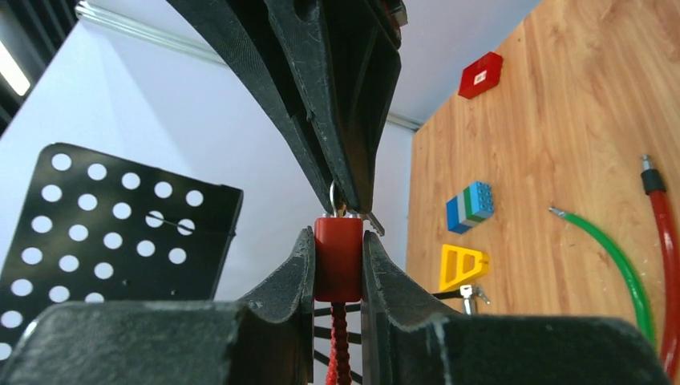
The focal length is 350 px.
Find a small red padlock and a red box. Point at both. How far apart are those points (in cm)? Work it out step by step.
Small red padlock: pixel (338, 232), depth: about 12.5 cm
Red box: pixel (480, 79), depth: about 73.5 cm
Difference in the image plane: about 38.9 cm
Depth difference = 73.5 - 12.5 = 61.0 cm
Straight-line distance = sqrt(difference in the image plane^2 + depth difference^2) = sqrt(38.9^2 + 61.0^2) = 72.3 cm
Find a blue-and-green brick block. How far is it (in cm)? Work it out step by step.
Location: (471, 206)
Edge pixels: (447, 225), (491, 192)
Apparent span = sqrt((491 - 447)^2 + (225 - 192)^2) = 55 px
Physical span: about 10.7 cm
Distance from the camera = focal length * physical span / apparent span = 350 * 10.7 / 55 = 68.1 cm
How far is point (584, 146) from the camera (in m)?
0.475
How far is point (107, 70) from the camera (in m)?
0.840
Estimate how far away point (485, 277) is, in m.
0.594
